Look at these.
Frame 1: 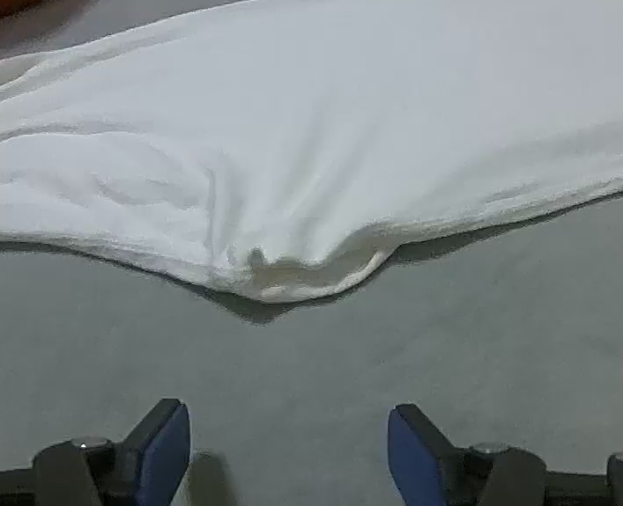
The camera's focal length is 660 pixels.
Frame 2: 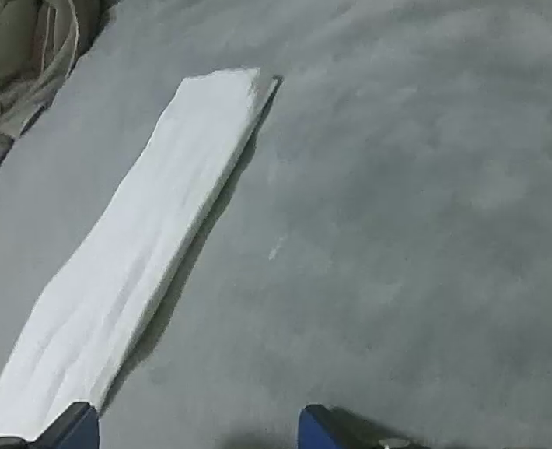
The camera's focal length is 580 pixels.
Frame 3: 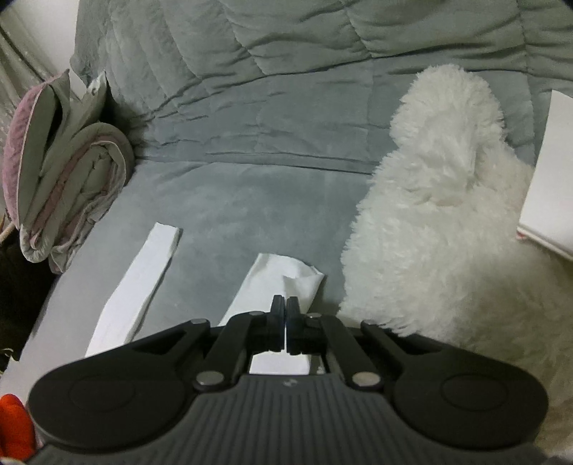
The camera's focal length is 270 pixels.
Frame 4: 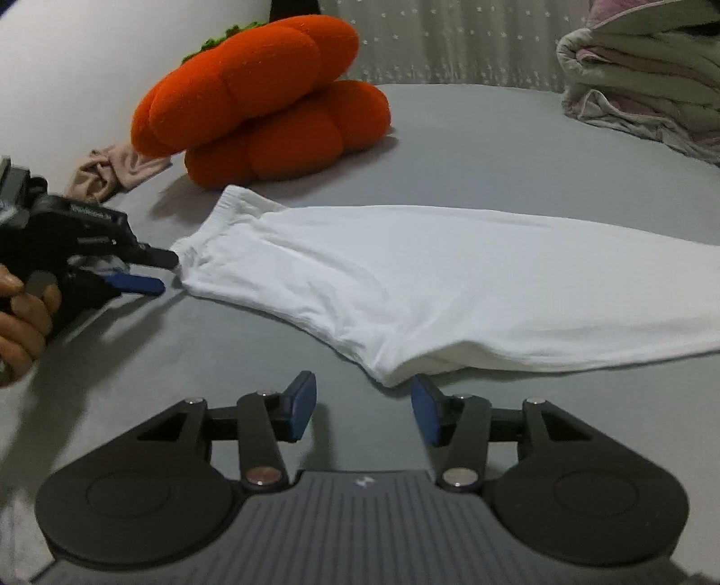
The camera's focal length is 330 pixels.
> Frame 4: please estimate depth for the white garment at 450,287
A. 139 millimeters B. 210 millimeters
B
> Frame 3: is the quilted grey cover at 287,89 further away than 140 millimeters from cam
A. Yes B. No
A
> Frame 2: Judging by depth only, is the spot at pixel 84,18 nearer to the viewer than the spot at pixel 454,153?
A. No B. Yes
A
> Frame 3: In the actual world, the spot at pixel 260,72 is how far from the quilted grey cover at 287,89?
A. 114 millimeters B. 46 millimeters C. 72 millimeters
B
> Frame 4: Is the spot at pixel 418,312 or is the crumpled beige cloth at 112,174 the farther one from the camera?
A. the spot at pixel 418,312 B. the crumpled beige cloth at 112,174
B
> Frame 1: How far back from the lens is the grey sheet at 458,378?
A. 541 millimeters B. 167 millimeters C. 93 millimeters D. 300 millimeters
B
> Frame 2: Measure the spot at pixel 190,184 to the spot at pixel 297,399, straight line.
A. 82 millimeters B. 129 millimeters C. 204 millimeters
B
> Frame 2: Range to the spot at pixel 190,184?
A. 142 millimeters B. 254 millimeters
B
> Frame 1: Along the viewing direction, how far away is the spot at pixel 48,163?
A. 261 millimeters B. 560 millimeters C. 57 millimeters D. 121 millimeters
A
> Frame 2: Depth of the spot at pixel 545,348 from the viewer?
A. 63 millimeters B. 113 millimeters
B
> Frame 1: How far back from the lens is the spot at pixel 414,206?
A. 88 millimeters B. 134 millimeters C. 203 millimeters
C
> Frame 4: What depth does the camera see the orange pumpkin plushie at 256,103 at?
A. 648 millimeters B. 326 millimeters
B
